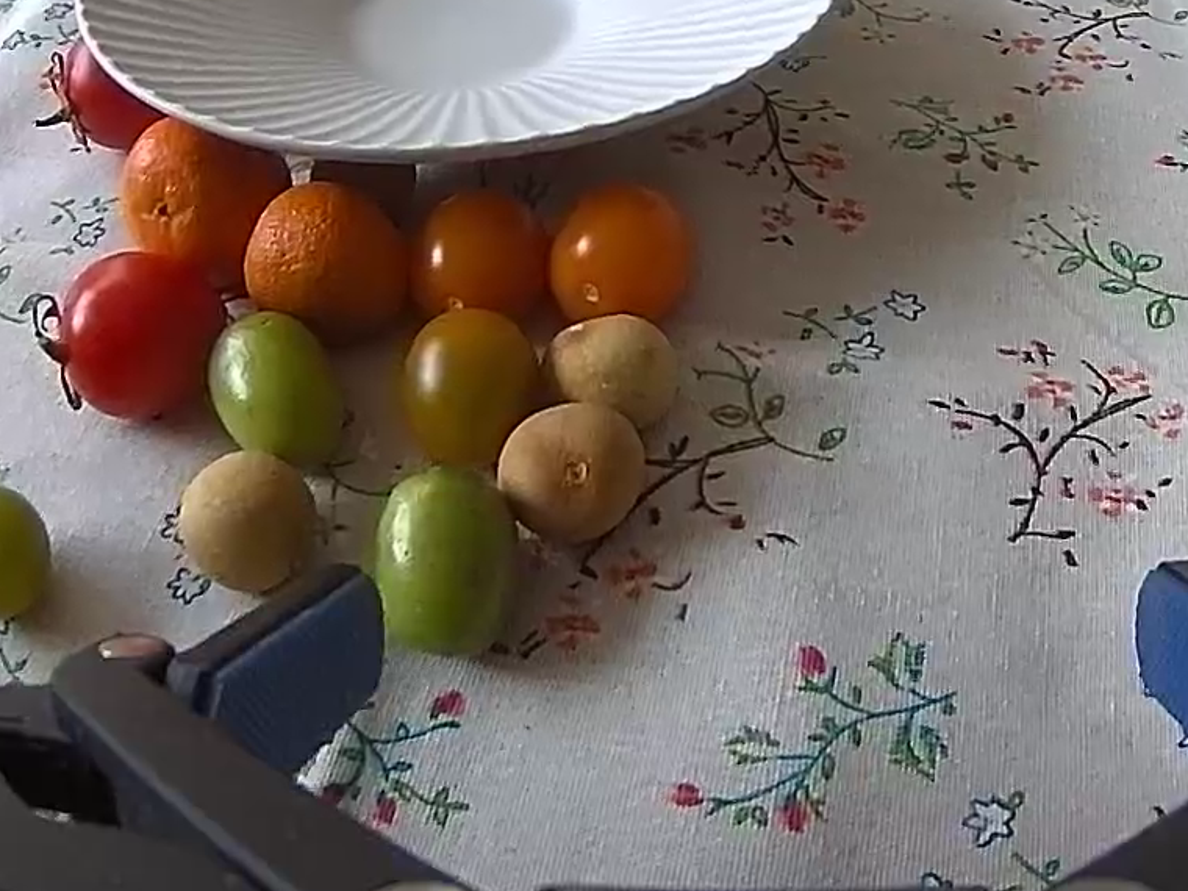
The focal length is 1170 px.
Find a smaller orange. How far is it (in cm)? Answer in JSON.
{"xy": [319, 254], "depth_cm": 23.1}
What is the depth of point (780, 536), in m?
0.223
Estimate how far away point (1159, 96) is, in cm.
32.9
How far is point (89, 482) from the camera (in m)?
0.220
